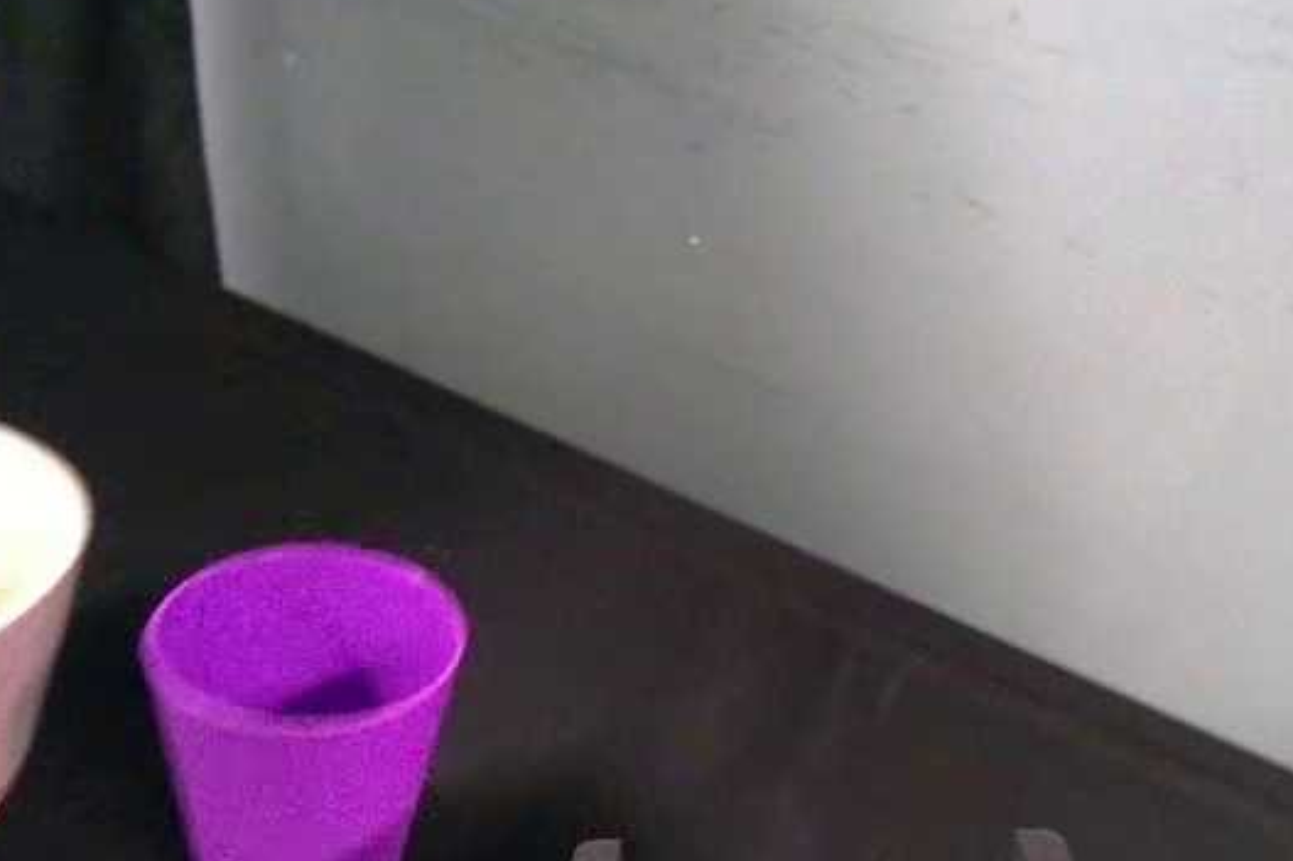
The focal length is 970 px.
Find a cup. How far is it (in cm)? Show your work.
Position in the image: (300, 734)
Opposite edges: (149, 697), (424, 781)
Span in the image = √((424 − 149)² + (781 − 697)²) = 288 px
Physical span ≈ 5.8 cm
Depth = focal length × physical span / span in the image = 970 × 5.8 / 288 = 19.5 cm
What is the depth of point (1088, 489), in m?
0.691
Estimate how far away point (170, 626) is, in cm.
20.7
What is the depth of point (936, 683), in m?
0.395
